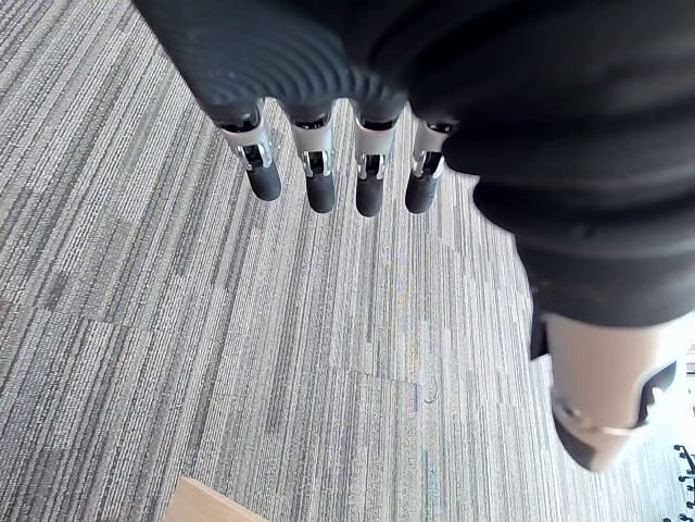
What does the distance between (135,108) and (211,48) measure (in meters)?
0.61

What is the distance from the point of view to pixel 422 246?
1.04 m

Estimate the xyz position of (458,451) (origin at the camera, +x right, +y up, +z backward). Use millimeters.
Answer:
(282, -502, -920)

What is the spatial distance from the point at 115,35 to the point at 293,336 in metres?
0.59

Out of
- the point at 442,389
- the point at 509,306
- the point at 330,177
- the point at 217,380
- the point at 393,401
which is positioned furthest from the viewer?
the point at 509,306

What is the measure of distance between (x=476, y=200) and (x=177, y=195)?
0.59m

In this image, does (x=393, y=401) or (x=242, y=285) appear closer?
(x=242, y=285)

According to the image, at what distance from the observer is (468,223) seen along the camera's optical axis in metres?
1.30

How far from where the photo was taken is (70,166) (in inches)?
17.94

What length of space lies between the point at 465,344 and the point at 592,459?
1.07 meters

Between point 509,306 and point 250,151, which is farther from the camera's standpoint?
point 509,306

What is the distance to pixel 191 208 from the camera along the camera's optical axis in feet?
1.83

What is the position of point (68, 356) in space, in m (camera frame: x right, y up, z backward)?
(-0.358, -0.106, -0.411)

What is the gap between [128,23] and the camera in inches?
21.86

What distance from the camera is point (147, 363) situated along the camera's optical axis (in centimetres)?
46.6

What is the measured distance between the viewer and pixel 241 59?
2.59 inches

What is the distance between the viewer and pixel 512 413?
1183mm

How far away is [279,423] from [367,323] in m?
0.30

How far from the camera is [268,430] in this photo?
565 millimetres

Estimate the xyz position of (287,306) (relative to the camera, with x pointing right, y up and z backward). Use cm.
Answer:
(-13.6, -6.9, -64.6)

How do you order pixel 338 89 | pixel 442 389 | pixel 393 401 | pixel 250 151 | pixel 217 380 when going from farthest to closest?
pixel 442 389 → pixel 393 401 → pixel 217 380 → pixel 250 151 → pixel 338 89

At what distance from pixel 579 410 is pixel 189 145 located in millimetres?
665

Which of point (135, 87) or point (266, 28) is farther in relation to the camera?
point (135, 87)
